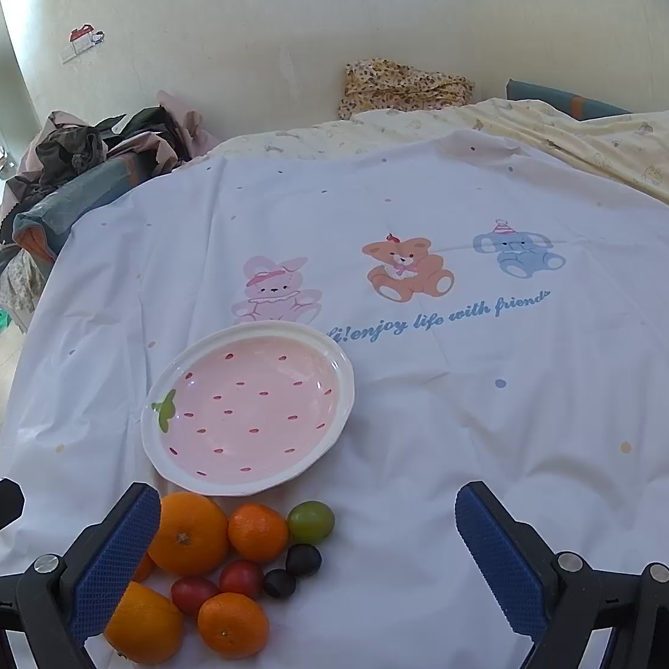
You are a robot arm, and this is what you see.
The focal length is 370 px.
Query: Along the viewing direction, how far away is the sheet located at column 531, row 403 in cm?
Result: 27.1
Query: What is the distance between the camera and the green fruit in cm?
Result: 23.8
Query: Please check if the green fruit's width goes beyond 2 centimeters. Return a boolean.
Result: True
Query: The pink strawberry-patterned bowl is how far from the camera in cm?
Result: 34.4
